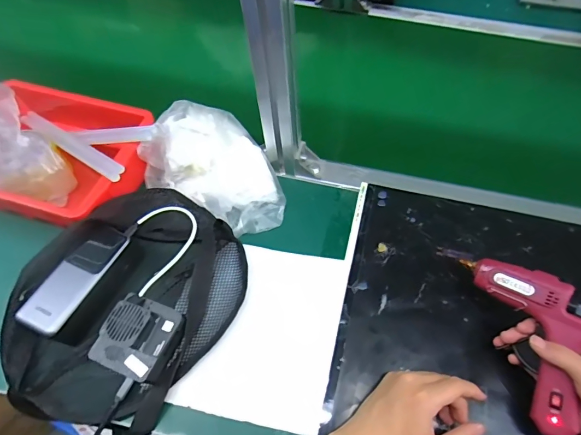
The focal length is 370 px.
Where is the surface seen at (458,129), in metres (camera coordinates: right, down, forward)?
(0.392, -0.206, 0.827)

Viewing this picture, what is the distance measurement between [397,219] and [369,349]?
0.182 metres

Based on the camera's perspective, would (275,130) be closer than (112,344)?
No

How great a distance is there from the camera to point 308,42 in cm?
94.1

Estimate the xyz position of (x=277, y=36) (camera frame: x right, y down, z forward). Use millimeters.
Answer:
(-11, -177, 366)

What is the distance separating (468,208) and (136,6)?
36.47 inches

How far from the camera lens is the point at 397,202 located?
523 millimetres

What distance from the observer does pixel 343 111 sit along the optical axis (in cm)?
100.7

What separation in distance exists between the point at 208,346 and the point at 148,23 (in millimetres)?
869

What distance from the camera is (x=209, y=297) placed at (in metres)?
0.472

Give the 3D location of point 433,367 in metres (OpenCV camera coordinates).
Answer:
(0.163, 0.170, 0.407)

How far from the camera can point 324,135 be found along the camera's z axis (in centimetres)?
106.9

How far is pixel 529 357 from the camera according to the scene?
371 mm

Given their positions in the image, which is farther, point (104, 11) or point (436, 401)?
point (104, 11)

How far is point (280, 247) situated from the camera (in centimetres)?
50.5

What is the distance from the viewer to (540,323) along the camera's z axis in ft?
1.216

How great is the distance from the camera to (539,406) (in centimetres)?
35.6

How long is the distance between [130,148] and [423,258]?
41.9cm

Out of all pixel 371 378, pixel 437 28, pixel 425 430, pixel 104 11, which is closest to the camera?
pixel 425 430

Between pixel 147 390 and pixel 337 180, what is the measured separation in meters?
0.353

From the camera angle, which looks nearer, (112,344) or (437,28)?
(112,344)

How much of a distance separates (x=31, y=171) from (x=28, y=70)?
70.2 cm

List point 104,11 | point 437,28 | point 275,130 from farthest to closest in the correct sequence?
point 104,11 → point 437,28 → point 275,130
